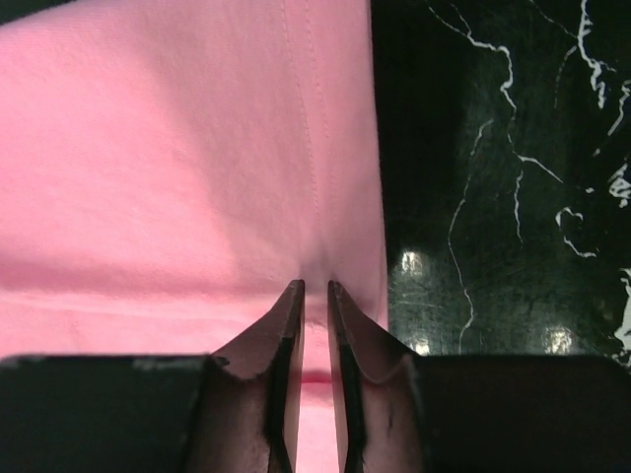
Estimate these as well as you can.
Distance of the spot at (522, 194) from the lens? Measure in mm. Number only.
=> 130
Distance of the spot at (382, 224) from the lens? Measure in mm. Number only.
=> 139
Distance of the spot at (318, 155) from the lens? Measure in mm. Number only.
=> 127
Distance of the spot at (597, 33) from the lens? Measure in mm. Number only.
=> 107
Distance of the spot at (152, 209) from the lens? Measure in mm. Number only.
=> 144
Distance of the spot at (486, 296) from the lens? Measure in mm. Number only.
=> 149
